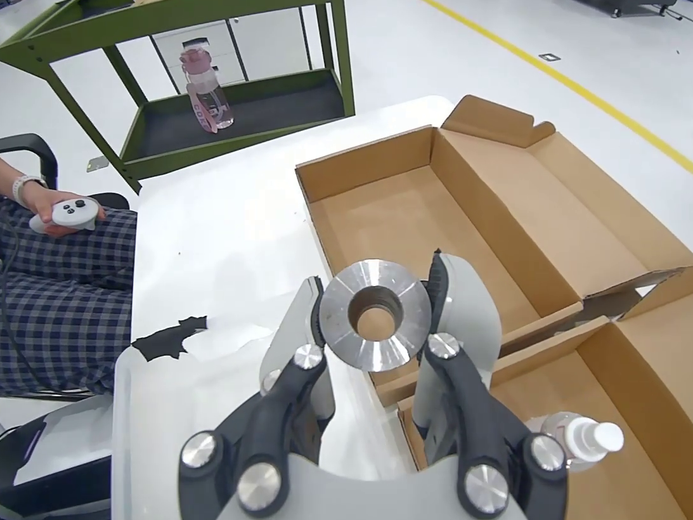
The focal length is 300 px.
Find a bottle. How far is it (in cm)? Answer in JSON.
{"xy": [209, 103], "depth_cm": 86.2}
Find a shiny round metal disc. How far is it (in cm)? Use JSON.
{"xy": [373, 283], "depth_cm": 11.5}
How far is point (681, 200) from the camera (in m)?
1.288
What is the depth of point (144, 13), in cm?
54.3
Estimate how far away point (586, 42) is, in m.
2.164
